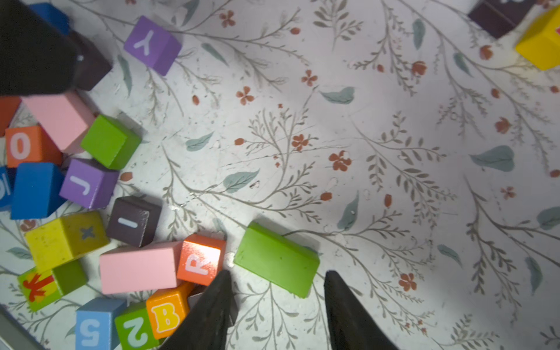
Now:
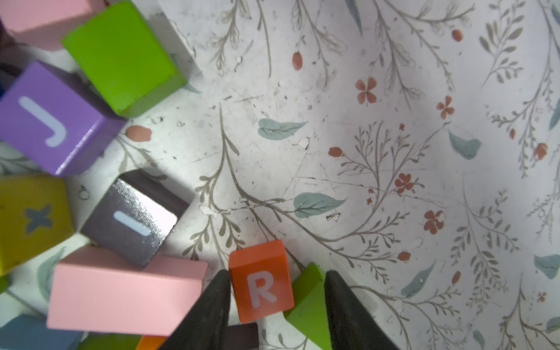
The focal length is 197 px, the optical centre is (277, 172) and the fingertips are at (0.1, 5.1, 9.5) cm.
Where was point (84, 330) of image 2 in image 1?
[126, 294]
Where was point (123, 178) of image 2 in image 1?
[119, 200]
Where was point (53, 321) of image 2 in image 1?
[105, 289]
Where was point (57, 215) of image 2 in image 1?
[97, 231]
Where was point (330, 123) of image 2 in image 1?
[229, 125]
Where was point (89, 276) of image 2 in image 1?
[115, 258]
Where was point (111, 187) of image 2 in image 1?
[114, 206]
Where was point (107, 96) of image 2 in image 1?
[103, 161]
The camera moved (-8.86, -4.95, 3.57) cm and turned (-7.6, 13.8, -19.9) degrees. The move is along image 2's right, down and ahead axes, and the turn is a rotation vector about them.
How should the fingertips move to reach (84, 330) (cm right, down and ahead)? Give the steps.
Same point in image 1: (126, 294)
Lens distortion: small
Without the rotation = (126, 294) rotated by (7.6, -13.8, 19.9) degrees = (6, 211)
Parallax in y = 211 − 330 = -119 px
Pixels from centre = 211 − 172 = 39 px
Depth = (focal length × move down − pixels from centre × move ahead) / parallax = (197 × (-4.95) − 39 × 3.57) / (-119) = (-975.15 − 139.23) / (-119) = -1114.38 / (-119) = 9.4 cm
Right of the camera ≈ -9.3 cm
Down from the camera ≈ 7.1 cm
Offset = (right, down, depth) − fingertips = (-9.3, 7.1, 9.4) − (0.1, 5.1, 9.5) = (-9.4, 2.0, -0.1) cm
Between the fingers? no
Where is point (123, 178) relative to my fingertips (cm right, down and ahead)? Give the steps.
Same point in image 1: (119, 200)
Lens distortion: small
Without the rotation = (119, 200) rotated by (7.6, -13.8, 19.9) degrees = (23, 97)
Parallax in x = 23 − 123 = -100 px
Pixels from centre = 23 − 277 = -254 px
Depth = (focal length × move right − pixels from centre × move ahead) / parallax = (197 × (-8.86) − (-254) × 3.57) / (-100) = (-1745.42 − (-906.78)) / (-100) = -838.64 / (-100) = 8.4 cm
Right of the camera = (x − centre x) × depth / focal length = (123 − 277) × 8.4 / 197 = -6.6 cm
Down from the camera = (y − centre y) × depth / focal length = (178 − 172) × 8.4 / 197 = 0.3 cm
Offset = (right, down, depth) − fingertips = (-6.6, 0.3, 8.4) − (0.1, 5.1, 9.5) = (-6.7, -4.8, -1.1) cm
Between the fingers? no
